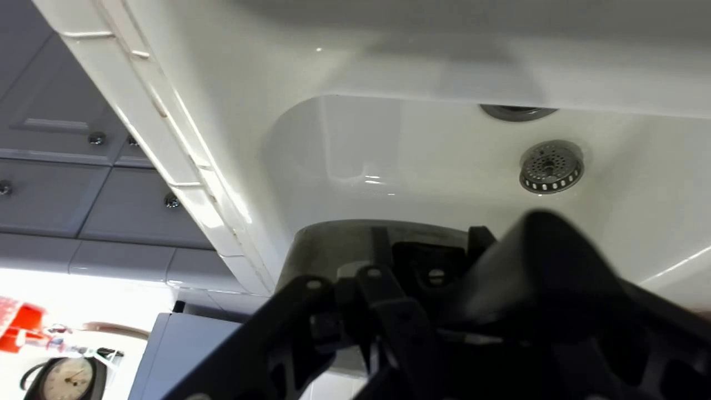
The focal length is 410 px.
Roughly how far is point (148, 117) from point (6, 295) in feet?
2.616

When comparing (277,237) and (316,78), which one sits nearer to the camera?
(316,78)

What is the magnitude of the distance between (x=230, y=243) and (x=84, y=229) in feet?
1.140

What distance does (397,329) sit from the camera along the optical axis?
0.092m

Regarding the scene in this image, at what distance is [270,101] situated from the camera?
28.7 centimetres

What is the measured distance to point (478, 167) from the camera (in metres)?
0.645

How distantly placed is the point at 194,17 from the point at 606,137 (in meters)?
0.542

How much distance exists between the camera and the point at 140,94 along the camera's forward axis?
278 millimetres

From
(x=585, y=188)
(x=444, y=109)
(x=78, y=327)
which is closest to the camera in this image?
(x=444, y=109)

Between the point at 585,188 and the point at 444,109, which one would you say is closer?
the point at 444,109

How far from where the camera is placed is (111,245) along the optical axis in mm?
653

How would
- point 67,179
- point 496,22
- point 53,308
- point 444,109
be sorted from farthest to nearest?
1. point 53,308
2. point 67,179
3. point 444,109
4. point 496,22

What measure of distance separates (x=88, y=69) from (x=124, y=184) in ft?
1.665

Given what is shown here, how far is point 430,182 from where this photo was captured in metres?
0.685

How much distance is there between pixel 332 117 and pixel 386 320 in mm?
512

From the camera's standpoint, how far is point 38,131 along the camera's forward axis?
0.784 m

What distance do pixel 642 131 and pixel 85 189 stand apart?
852 mm

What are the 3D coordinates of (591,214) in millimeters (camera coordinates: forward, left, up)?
(619, -352, -19)

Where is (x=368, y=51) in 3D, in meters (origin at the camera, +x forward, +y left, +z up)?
(0.259, -0.006, 0.095)

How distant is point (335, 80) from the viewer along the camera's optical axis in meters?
0.279

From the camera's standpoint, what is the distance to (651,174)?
1.619ft

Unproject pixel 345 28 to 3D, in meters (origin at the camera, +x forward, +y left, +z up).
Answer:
(0.249, 0.008, 0.106)

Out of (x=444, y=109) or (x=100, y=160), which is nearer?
(x=444, y=109)
